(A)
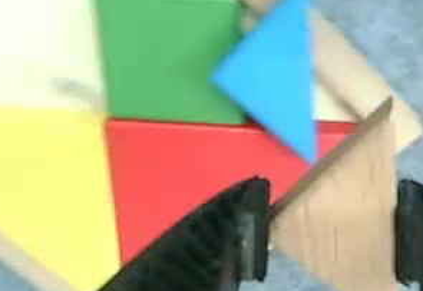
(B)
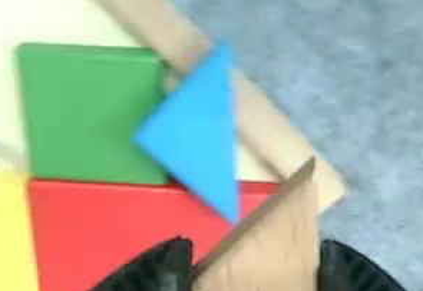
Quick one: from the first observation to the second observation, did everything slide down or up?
Down.
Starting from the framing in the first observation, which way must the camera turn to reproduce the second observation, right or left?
Right.
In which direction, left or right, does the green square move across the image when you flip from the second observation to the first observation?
Right.
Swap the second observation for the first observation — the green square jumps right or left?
Right.
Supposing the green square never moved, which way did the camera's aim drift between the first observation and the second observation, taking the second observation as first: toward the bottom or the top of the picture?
The bottom.
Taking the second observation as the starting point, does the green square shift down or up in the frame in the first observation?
Up.
